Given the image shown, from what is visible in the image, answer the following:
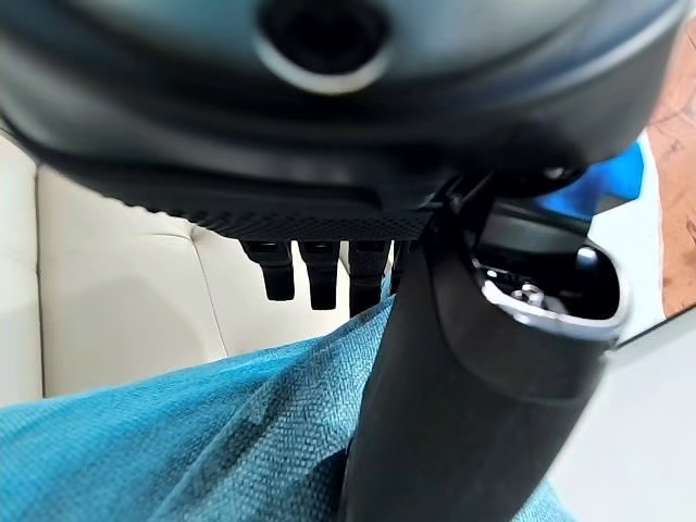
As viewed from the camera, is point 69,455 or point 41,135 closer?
point 41,135

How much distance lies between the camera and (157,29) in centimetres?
3.9

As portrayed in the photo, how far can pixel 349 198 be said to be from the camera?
61 mm

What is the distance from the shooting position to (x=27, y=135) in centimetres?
5.1

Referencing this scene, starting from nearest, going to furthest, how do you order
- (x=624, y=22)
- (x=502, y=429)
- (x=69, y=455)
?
(x=624, y=22) → (x=502, y=429) → (x=69, y=455)

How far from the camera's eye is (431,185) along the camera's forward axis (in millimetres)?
60

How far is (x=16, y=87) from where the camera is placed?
4.4cm

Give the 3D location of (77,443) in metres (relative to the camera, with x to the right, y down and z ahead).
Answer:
(-0.099, 0.058, 0.113)

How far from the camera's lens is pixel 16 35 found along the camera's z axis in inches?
1.52

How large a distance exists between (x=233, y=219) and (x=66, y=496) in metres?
0.113

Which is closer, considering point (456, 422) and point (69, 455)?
point (456, 422)

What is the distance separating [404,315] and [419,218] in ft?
0.072

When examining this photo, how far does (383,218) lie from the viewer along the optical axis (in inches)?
2.81

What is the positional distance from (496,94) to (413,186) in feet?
0.064

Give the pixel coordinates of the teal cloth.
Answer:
(216, 435)

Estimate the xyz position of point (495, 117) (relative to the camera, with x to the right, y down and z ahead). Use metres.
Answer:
(0.019, -0.022, 0.048)

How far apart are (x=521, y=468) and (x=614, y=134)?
0.063 meters

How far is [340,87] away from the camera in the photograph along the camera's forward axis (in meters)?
0.044
